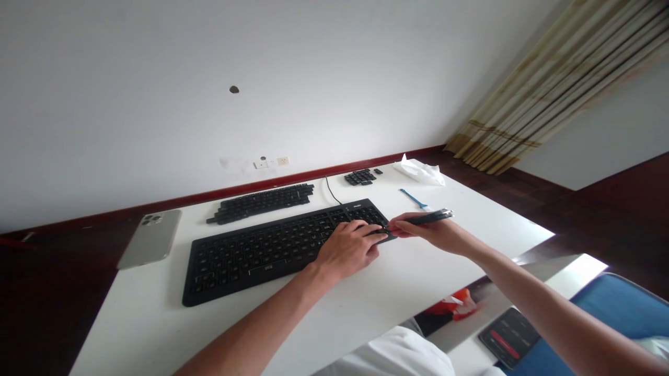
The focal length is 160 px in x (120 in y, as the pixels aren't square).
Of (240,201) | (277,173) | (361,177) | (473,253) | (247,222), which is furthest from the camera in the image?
(277,173)

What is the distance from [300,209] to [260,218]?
102 millimetres

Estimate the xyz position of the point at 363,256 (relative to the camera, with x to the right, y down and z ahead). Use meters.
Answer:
(0.065, 0.160, 0.284)

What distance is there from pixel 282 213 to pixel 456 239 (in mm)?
356

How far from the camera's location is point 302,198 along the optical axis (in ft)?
1.518

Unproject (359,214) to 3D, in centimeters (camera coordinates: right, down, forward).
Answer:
(8.5, 9.0, 40.7)

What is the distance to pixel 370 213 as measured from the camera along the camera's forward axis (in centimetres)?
41.0

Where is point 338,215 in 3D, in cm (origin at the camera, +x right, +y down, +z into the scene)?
(3.2, 9.4, 40.3)

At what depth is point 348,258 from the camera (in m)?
0.277

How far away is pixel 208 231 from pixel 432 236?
460 millimetres

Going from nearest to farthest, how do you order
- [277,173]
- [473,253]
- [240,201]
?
[473,253] < [240,201] < [277,173]

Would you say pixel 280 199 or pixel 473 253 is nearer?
pixel 473 253

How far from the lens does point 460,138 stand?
6.322ft

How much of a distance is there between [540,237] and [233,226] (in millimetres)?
719

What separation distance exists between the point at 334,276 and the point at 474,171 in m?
2.208

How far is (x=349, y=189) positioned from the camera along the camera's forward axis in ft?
1.624

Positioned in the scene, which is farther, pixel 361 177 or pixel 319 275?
pixel 361 177

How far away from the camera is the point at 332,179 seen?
1.761ft

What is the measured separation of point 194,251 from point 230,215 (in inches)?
4.52

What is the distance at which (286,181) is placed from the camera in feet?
4.511

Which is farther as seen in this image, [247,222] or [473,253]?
[247,222]

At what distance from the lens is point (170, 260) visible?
1.069 ft

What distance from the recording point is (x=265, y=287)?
0.926ft
